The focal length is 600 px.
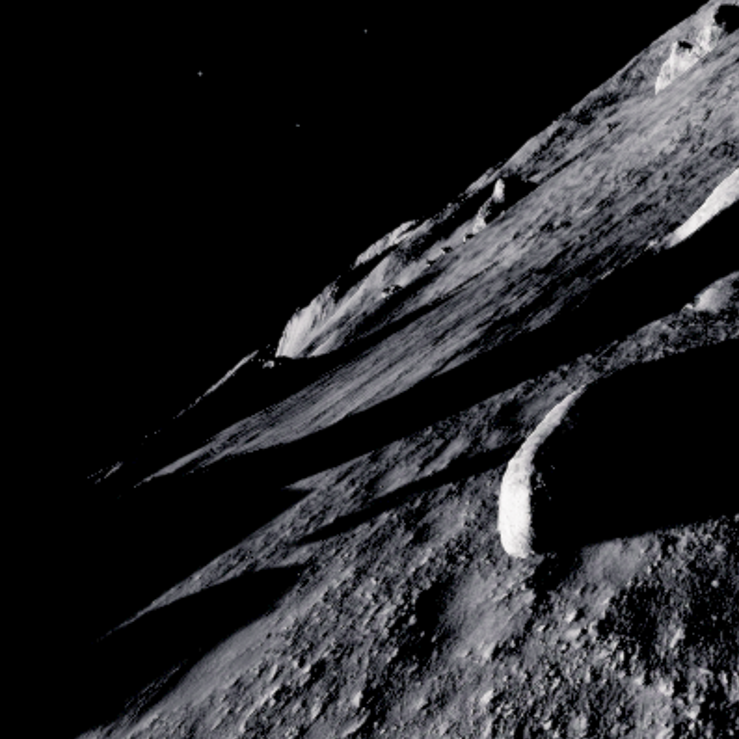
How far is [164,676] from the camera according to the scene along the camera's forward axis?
19.8 feet

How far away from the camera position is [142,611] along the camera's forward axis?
9044mm

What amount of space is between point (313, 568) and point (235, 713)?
82.2 inches

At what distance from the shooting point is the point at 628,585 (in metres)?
3.12

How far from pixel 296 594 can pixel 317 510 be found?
264cm

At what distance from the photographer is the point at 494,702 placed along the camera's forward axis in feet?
9.43

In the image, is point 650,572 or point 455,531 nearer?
point 650,572

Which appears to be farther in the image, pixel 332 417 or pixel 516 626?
pixel 332 417

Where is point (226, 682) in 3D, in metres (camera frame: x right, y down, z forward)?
(-1.24, 2.73, 5.04)

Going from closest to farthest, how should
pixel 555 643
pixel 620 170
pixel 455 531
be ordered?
1. pixel 555 643
2. pixel 455 531
3. pixel 620 170

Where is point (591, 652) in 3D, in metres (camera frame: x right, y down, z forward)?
(1.14, 1.45, 2.80)

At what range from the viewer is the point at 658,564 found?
313 centimetres

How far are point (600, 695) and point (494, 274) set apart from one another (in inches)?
1488

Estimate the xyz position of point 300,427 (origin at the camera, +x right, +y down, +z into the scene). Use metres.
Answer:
(-2.17, 1.98, 19.90)

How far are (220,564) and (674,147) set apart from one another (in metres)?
37.7

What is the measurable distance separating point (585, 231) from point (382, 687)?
28.4 meters

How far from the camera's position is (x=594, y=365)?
7.48m

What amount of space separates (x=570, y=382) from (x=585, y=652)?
4.98 m

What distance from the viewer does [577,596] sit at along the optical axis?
10.8 ft

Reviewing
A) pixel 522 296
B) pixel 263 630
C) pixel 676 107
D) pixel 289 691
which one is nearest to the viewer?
pixel 289 691

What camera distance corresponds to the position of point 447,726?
291cm

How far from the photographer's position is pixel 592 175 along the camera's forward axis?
184 ft

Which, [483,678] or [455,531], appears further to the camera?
[455,531]
